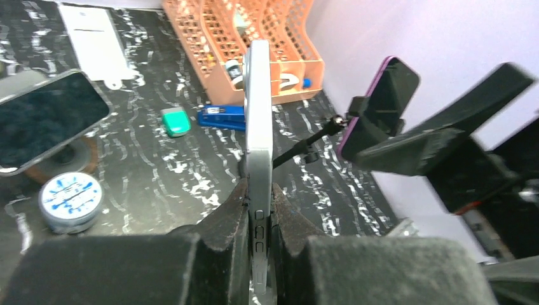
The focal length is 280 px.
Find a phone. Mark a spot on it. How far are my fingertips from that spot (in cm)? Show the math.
Where the fingertips would meet: pixel (260, 187), depth ~ 14.9 cm
Phone: pixel (51, 114), depth ~ 33.6 cm
Forward = object depth - fingertip depth = 33.6 - 14.9 = 18.7 cm
Right of the fingertips ~ -26.1 cm
Down from the fingertips ~ -6.9 cm
Total distance = sqrt(forward**2 + right**2 + down**2) = sqrt(18.7**2 + (-26.1)**2 + (-6.9)**2) = 32.8 cm
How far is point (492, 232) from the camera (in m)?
0.191
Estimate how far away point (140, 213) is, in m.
0.431
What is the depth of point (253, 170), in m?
0.085
